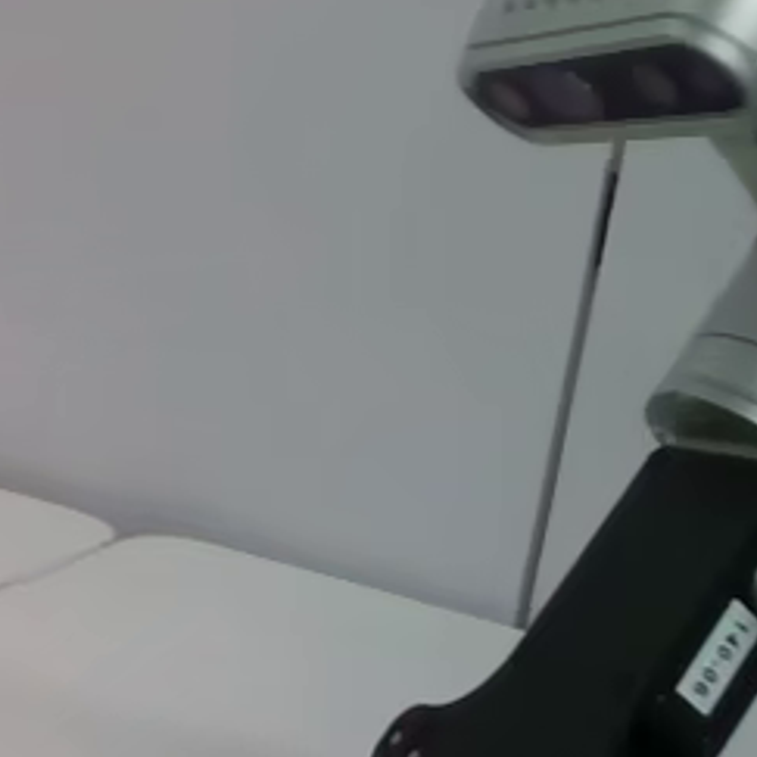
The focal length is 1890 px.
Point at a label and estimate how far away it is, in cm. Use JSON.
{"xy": [733, 637], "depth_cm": 36.7}
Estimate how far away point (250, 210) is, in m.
0.82
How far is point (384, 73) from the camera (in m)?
0.80
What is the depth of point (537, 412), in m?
0.81
